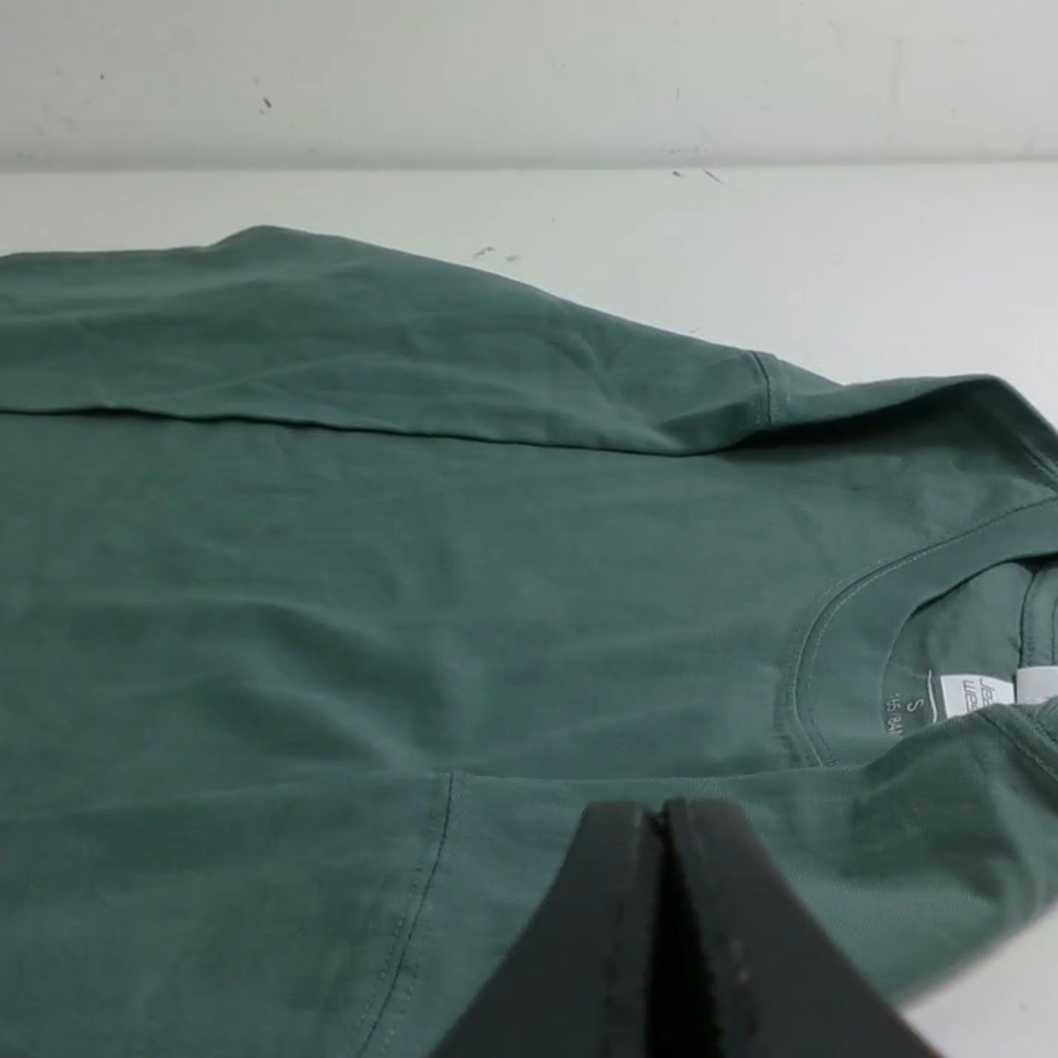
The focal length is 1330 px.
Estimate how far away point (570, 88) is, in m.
0.736
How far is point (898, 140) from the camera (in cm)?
75.5
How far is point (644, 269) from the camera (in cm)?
61.9
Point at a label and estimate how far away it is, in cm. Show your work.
Position in the image: (980, 691)
Edge pixels: (932, 697), (1013, 697)
Apparent span = 1013 - 932 = 81 px
Actual span: about 2.1 cm
Depth = focal length * actual span / apparent span = 1330 * 2.1 / 81 = 34.5 cm
